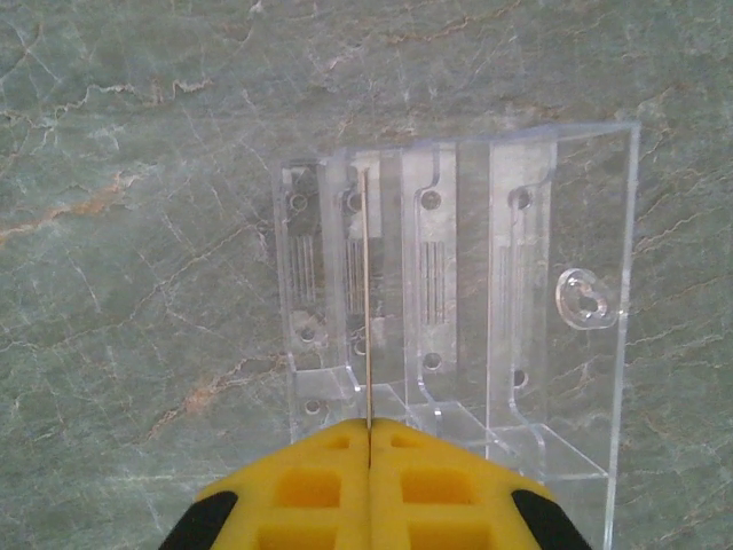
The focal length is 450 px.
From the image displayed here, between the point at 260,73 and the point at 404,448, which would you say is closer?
the point at 404,448

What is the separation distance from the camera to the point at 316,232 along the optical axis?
0.206m

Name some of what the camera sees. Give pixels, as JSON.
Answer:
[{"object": "clear stand", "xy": [457, 287]}, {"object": "credit cards", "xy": [369, 298]}]

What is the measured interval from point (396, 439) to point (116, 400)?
18.2 cm

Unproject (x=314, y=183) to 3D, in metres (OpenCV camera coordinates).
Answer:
(-0.026, -0.039, 0.202)

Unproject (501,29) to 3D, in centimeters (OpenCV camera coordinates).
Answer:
(5.8, -10.8, 19.8)

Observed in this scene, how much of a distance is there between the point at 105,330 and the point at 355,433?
169 millimetres

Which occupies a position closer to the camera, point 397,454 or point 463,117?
point 397,454

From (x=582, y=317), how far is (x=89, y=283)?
237mm

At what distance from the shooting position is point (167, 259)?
0.201 metres

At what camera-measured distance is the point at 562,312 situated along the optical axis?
22.6 centimetres

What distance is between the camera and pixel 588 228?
22.0 centimetres

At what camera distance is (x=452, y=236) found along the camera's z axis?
0.698ft

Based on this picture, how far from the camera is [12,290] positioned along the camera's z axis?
196 mm

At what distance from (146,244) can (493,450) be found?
0.199 meters

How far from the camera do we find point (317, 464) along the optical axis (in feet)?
0.233

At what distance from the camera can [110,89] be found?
18.6cm
